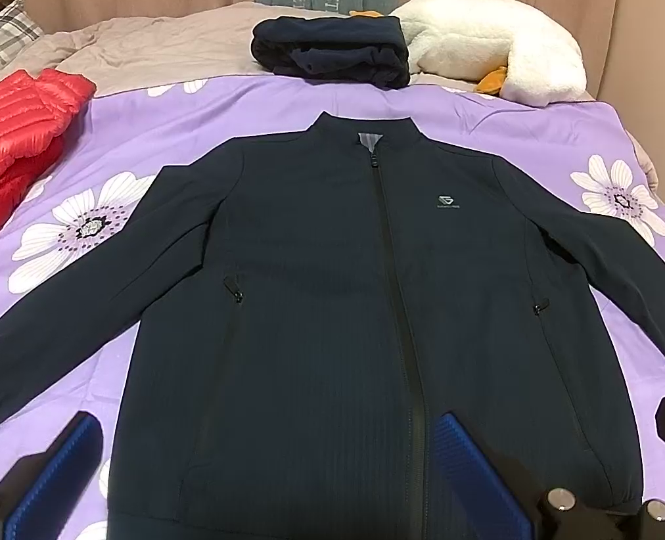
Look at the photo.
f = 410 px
**Question:** distance the surface at 48,464 and the surface at 556,296
No need to be exact.
**Answer:** 19 in.

**Question:** Checking: how far is the surface at 546,324 from my camera right now? No need to be exact.
**Answer:** 16 in.

**Question:** How far is the surface at 395,64 from where the picture was taken? No need to be exact.
**Answer:** 27 in.

**Question:** How far into the scene is the surface at 379,195, counting from the camera? No need to be exact.
**Answer:** 22 in.

